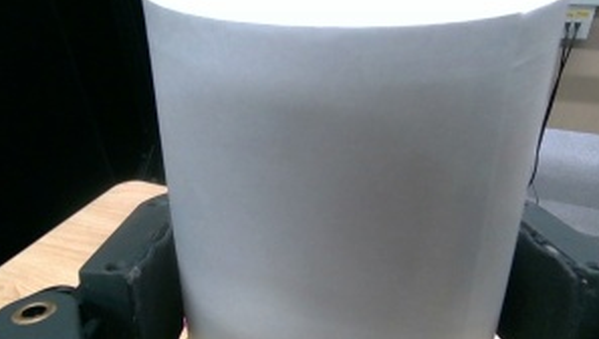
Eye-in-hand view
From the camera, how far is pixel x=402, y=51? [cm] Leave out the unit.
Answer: 4.3
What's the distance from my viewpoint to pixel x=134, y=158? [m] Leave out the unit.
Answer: 1.390
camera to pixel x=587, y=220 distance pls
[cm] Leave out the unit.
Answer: 147.6
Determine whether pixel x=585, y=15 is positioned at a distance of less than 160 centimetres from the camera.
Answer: yes
